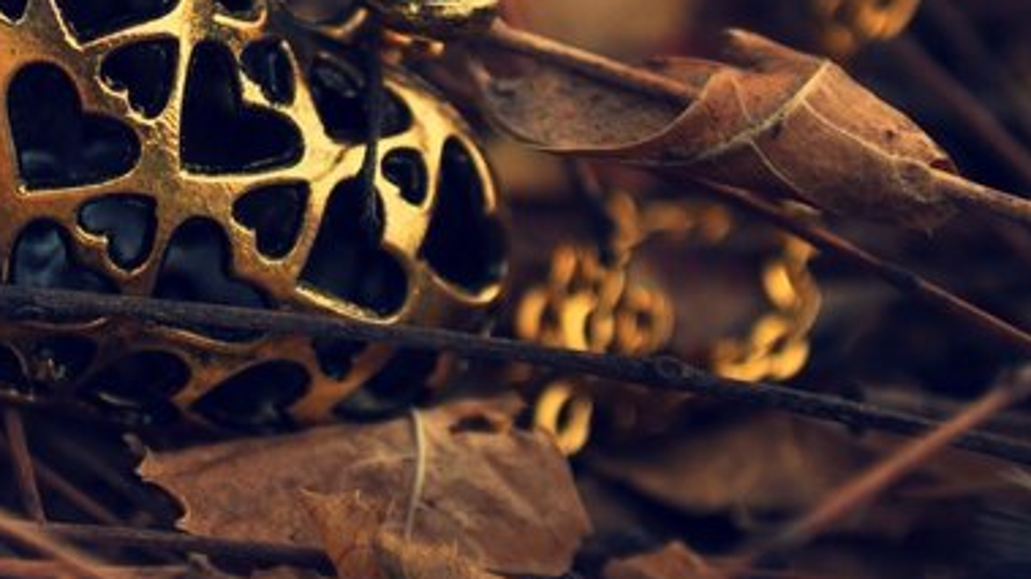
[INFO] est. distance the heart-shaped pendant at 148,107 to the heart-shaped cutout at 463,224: 16 mm.
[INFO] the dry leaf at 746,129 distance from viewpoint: 100 mm.
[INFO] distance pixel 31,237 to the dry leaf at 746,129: 29 mm.
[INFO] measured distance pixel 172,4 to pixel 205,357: 14 mm.
